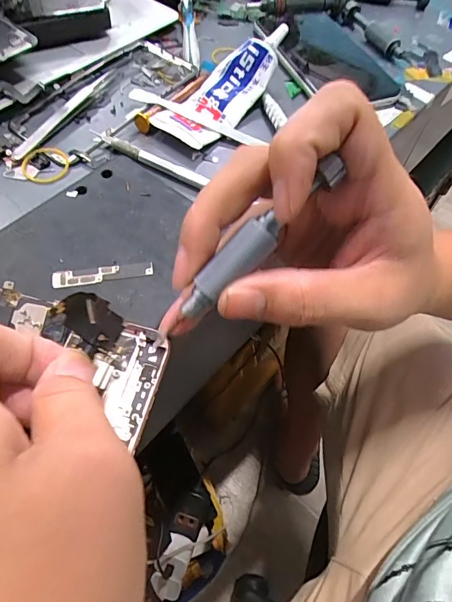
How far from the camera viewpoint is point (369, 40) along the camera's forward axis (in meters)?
0.393

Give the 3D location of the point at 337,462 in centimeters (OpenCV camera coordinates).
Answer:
(12.5, 18.1, 46.4)

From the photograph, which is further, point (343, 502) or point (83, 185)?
point (343, 502)

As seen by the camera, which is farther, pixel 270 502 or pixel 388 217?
pixel 270 502

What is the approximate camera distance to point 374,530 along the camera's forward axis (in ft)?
1.294

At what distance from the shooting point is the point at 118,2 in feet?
1.299

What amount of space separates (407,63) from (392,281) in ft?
0.973

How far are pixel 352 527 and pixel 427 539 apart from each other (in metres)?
0.093

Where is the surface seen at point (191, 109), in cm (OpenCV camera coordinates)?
(-2.6, -14.6, 31.4)

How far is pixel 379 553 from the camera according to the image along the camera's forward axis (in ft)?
1.236

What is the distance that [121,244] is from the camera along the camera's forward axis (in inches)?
9.03

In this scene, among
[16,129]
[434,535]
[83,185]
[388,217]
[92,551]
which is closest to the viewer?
[92,551]

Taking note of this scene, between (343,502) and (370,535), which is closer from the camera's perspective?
(370,535)

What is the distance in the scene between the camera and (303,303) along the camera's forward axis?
16.2 cm

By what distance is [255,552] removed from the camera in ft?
2.606

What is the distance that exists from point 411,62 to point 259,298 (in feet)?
1.118

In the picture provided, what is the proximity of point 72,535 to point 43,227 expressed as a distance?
0.609 feet

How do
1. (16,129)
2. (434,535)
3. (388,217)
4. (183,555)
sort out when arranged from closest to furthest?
(388,217) < (16,129) < (434,535) < (183,555)

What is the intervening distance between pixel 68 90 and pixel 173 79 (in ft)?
0.280

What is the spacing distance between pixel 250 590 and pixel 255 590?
0.037ft

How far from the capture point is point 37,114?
0.308 meters

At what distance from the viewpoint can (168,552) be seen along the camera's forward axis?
21.66 inches

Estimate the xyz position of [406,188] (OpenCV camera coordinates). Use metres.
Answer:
(0.073, -0.045, 0.166)
